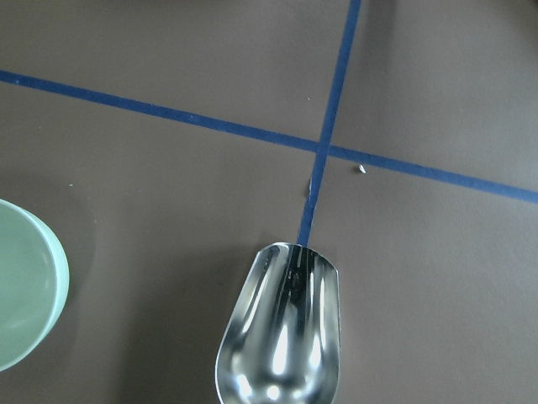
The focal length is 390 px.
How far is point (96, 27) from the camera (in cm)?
35.9
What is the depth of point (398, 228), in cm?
34.6
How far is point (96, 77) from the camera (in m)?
0.35
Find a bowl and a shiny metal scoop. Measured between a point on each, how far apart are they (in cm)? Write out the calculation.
Bowl: pixel (34, 271), depth ≈ 34.0 cm
Shiny metal scoop: pixel (279, 353), depth ≈ 31.0 cm
Gap in the image plane ≈ 22.2 cm
Depth gap = 34.0 - 31.0 = 3.0 cm
Distance = √(gap in the image plane² + depth gap²) = √(22.2² + 3.0²) = 22.4 cm
